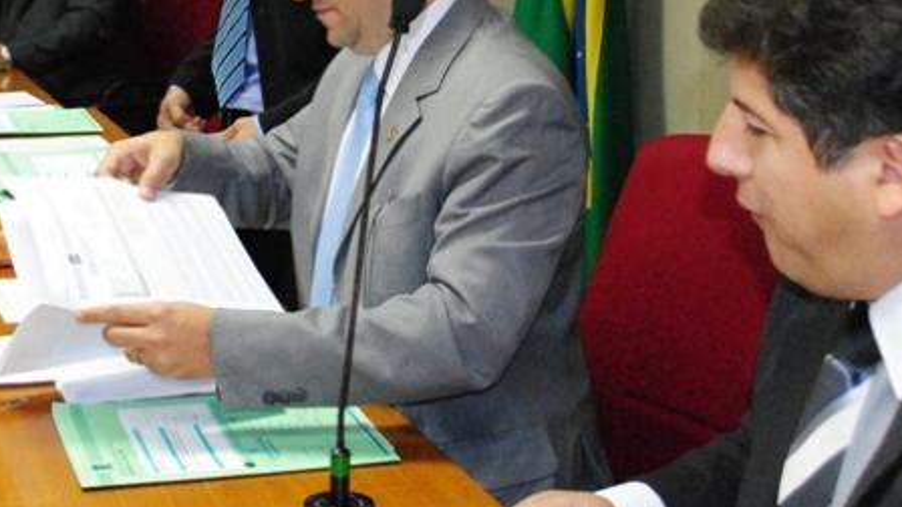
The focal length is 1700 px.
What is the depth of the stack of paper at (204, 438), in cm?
186.1
